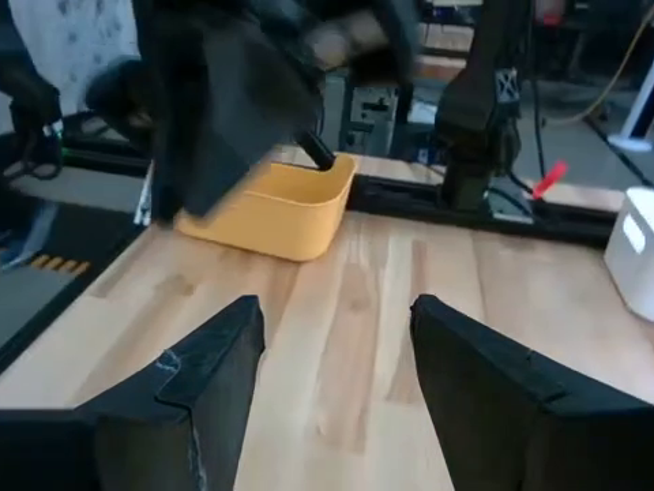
With respect to the gripper, is the yellow basket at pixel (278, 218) located on the left or on the right?
1) left
2) right
1
How far ahead, along the approach direction, is the yellow basket from the gripper fingers?
1) 21.5 centimeters
2) 32.5 centimeters
2
